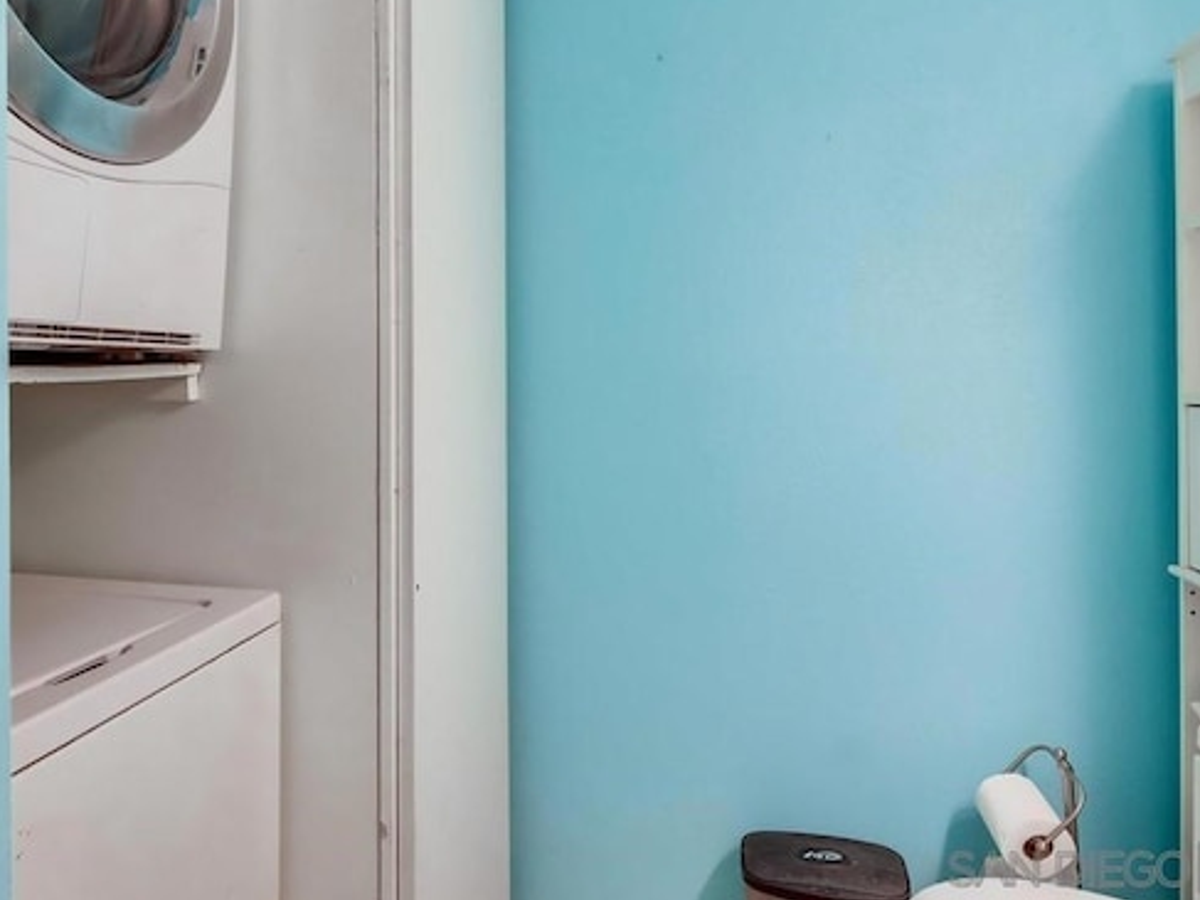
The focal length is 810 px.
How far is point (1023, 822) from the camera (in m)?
1.295
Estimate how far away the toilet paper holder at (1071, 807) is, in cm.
136.3
